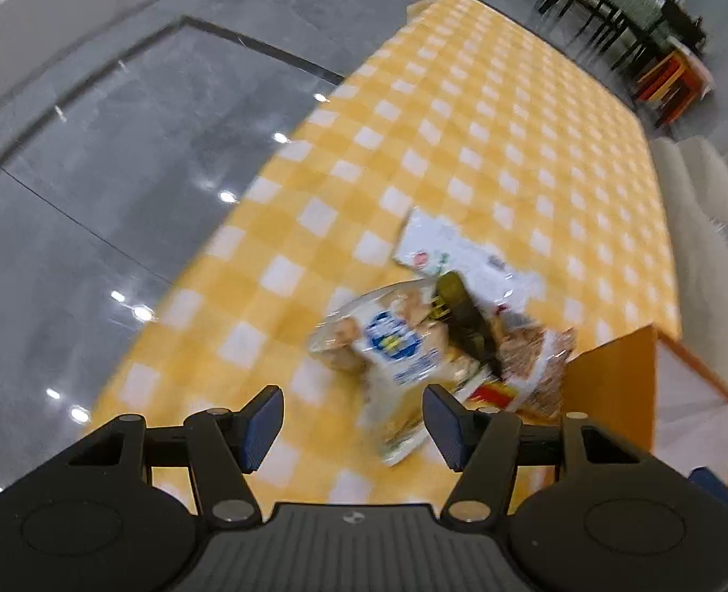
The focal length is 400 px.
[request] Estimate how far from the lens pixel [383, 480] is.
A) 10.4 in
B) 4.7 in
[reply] A
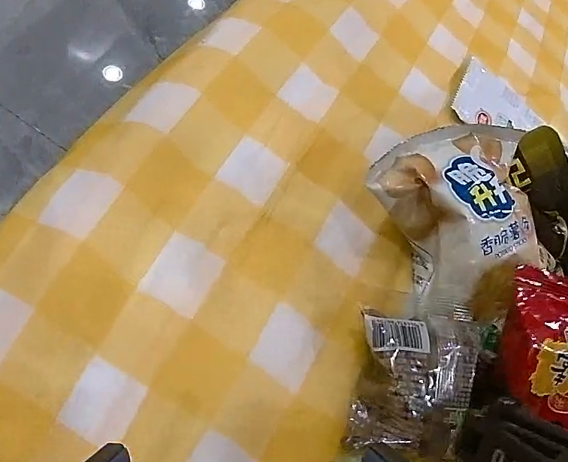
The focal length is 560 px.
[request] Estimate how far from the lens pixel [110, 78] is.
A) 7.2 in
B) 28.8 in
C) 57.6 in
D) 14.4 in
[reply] B
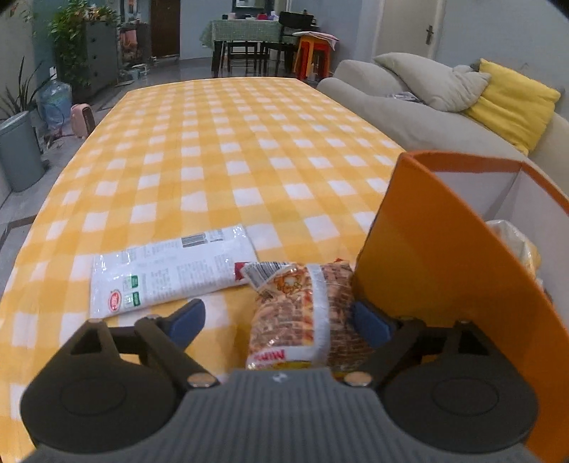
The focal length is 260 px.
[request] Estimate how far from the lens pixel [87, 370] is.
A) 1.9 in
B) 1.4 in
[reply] A
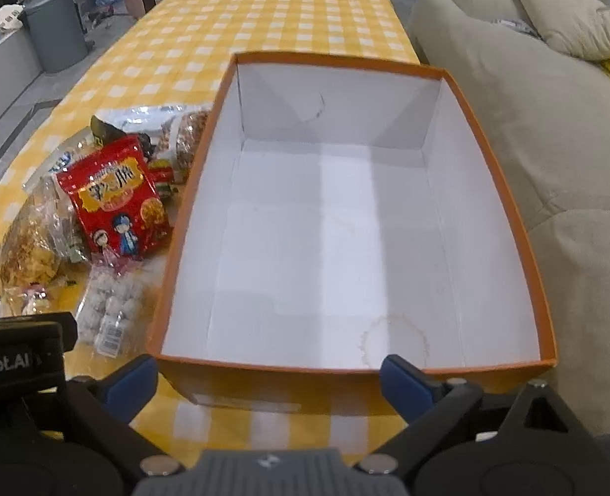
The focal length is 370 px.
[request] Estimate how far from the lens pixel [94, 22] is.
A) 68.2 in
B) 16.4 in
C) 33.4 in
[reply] A
